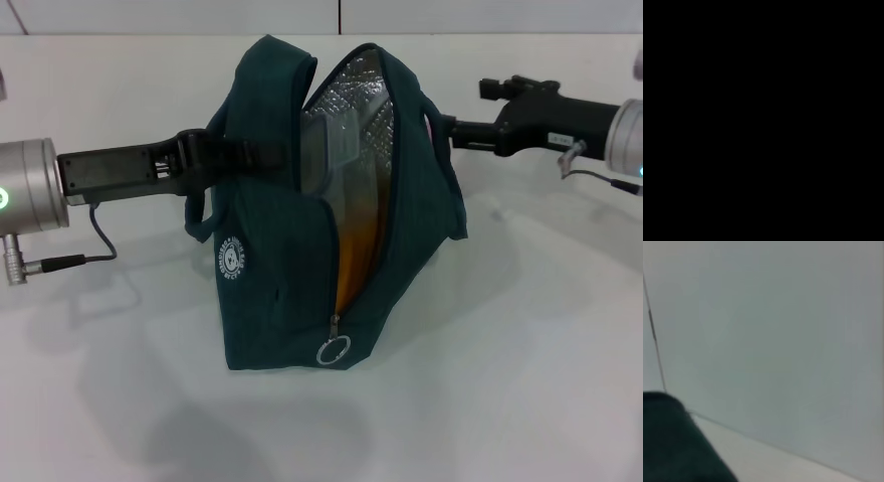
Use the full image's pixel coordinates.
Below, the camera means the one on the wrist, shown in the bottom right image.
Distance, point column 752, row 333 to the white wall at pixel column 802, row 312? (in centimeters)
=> 7.6 centimeters
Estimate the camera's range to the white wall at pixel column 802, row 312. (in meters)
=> 0.415 meters
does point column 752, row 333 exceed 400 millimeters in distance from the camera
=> yes
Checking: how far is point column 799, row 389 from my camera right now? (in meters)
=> 0.451 meters
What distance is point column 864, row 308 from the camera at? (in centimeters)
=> 36.9 centimeters
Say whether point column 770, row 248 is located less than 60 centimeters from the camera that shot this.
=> yes
